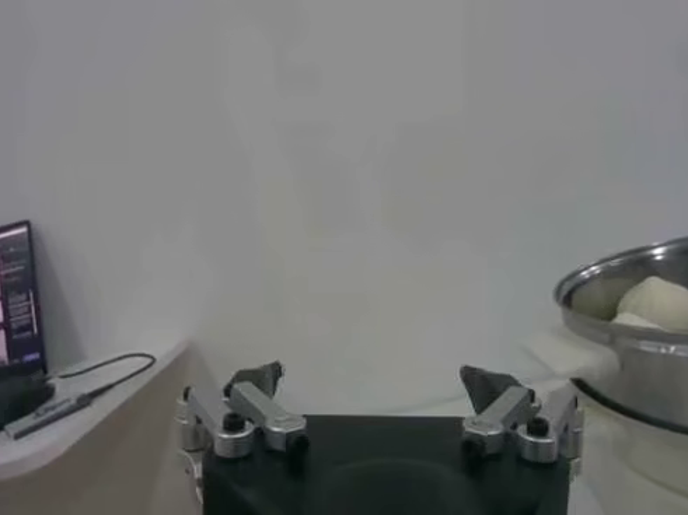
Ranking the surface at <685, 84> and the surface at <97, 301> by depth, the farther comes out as the surface at <97, 301>.
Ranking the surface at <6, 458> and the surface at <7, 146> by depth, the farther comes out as the surface at <7, 146>.
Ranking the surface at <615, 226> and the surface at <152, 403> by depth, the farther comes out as the surface at <152, 403>.
